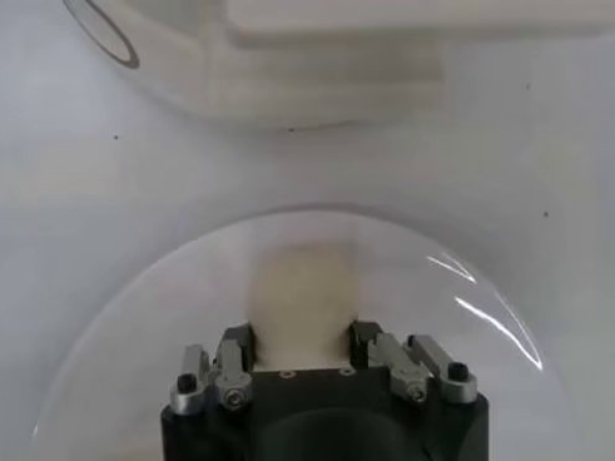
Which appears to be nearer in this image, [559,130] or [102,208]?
[102,208]

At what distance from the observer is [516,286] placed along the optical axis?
0.957 feet

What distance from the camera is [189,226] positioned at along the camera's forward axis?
0.833 ft

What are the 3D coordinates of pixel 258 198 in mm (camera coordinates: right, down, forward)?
(-32, -20, 265)

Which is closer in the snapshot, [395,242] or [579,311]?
[395,242]

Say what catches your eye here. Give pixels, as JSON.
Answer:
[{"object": "steamed baozi", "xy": [306, 291]}]

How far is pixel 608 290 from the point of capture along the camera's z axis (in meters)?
0.306

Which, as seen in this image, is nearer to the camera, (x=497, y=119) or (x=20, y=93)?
(x=20, y=93)

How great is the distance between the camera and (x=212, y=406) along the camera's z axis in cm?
14.3

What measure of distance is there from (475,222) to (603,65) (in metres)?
0.165

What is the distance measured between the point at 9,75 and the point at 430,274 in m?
0.293

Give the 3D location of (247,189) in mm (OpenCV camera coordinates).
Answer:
(-39, -26, 264)

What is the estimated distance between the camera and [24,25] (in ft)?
0.819

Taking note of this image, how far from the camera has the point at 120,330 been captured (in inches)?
8.97

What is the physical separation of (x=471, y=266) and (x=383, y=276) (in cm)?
6.7

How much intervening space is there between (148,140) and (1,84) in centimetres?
9.6

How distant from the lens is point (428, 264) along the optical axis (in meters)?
0.269

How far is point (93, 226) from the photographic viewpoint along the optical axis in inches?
9.57
